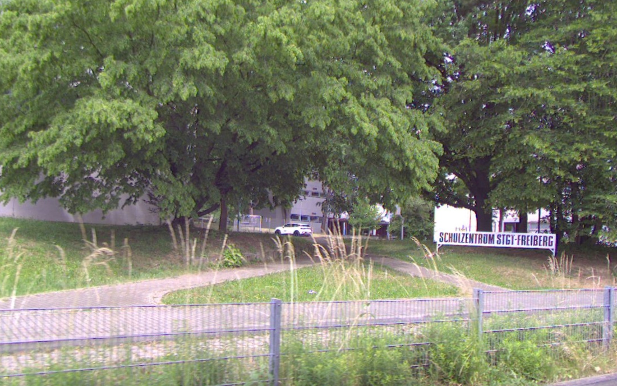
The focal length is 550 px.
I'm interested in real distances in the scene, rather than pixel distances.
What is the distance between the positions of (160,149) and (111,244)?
2874 mm

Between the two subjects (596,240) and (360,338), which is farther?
(596,240)

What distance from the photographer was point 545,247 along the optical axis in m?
22.2

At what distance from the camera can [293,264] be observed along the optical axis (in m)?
15.5

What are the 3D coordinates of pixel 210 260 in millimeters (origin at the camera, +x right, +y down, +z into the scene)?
(-2824, 1825, 15467)

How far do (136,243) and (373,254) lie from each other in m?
8.53

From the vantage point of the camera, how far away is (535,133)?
19.2m

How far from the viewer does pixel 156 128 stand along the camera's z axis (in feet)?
41.4

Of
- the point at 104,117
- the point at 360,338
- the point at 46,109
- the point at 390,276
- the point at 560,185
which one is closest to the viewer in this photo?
the point at 360,338

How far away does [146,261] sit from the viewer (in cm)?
1424

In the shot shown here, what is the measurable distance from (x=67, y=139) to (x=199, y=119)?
3.48 m

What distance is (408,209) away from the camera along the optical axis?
6291 centimetres

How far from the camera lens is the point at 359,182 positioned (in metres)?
16.8

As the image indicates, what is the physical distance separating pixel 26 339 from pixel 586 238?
21.9 m

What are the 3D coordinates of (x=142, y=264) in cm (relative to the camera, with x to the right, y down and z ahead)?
(-435, 178, 1396)

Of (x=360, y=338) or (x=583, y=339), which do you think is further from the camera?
(x=583, y=339)

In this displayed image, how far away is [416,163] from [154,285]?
27.6 ft

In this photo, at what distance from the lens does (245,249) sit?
16883mm

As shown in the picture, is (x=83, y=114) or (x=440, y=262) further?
(x=440, y=262)

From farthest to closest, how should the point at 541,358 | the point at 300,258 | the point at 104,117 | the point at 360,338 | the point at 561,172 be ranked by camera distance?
the point at 561,172
the point at 300,258
the point at 104,117
the point at 541,358
the point at 360,338

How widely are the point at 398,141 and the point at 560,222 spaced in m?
8.64

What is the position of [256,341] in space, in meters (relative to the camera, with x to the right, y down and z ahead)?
(-0.74, 2.03, 7.70)

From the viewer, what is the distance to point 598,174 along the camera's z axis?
20842 millimetres
